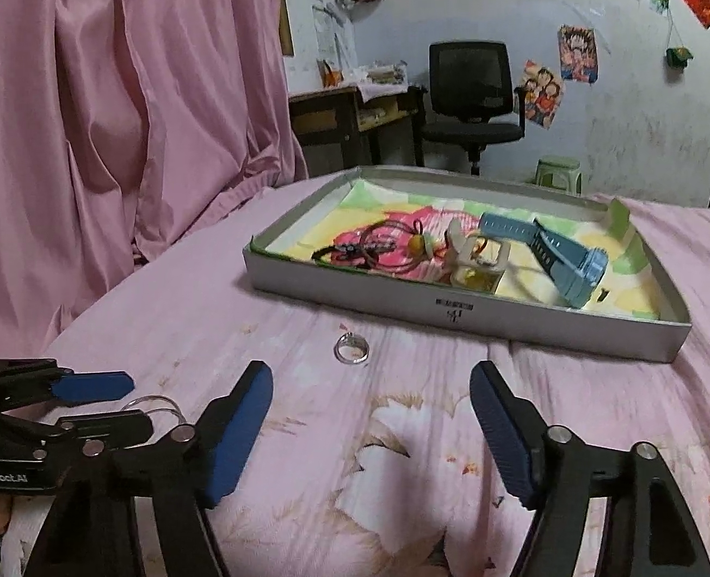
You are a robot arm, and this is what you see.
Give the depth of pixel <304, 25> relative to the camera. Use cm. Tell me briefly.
The distance from the camera to pixel <304, 25> is 120.8 cm.

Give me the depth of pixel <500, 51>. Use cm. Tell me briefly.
Seen from the camera, pixel <500, 51> lies at a depth of 133.5 cm.

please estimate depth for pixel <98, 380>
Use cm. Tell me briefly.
The distance from the camera to pixel <98, 380> is 15.2 cm.

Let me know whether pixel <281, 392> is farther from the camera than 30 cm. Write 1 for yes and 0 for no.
0

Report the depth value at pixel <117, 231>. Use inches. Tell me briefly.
The camera sees pixel <117, 231> at a depth of 19.3 in.

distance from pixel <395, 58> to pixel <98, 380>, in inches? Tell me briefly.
The real-world distance between pixel <395, 58> and pixel <98, 380> is approximately 83.8 in.

